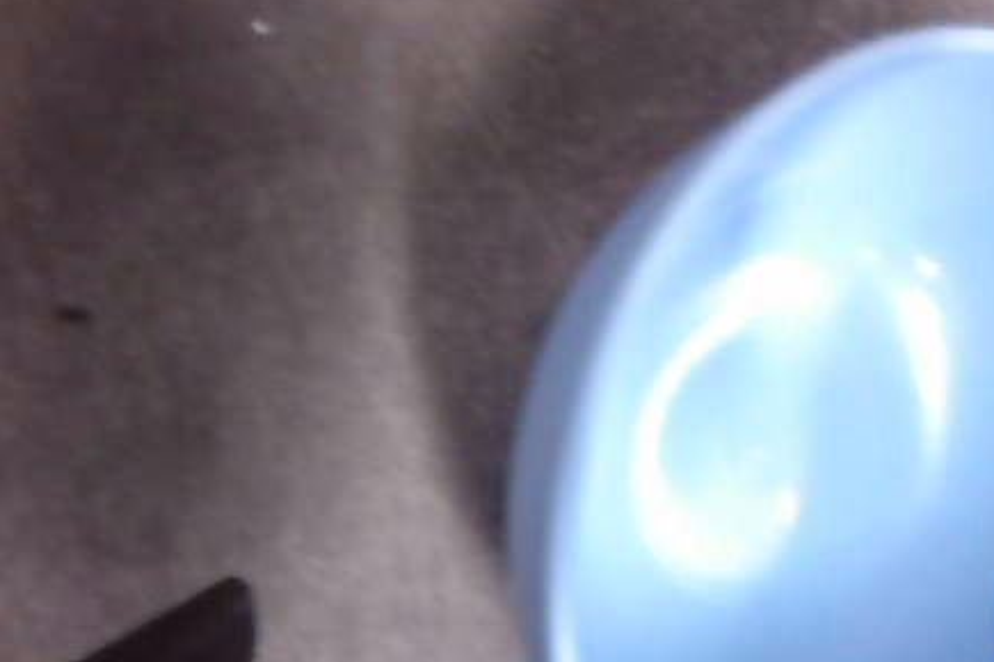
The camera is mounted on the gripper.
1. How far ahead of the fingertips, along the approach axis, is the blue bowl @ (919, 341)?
8.5 centimetres.
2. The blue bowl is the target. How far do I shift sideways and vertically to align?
Right 5.4 centimetres, then up 0.2 centimetres.
